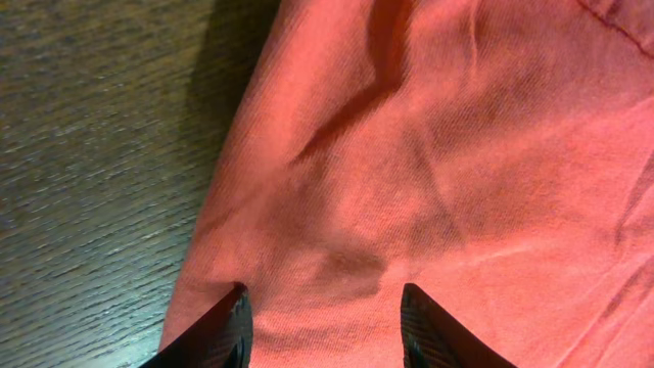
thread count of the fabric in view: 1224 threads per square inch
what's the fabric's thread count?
1224 threads per square inch
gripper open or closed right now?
open
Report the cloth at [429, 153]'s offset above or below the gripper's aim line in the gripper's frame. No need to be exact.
4 centimetres up
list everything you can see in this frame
A reddish-pink cloth, a dark woven-looking surface, and two black gripper fingertips.
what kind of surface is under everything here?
dark grey, textured, woven-looking surface
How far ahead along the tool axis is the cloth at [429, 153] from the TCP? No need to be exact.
2 centimetres
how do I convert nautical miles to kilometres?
Multiply the nautical miles by 1.852 to get kilometres.
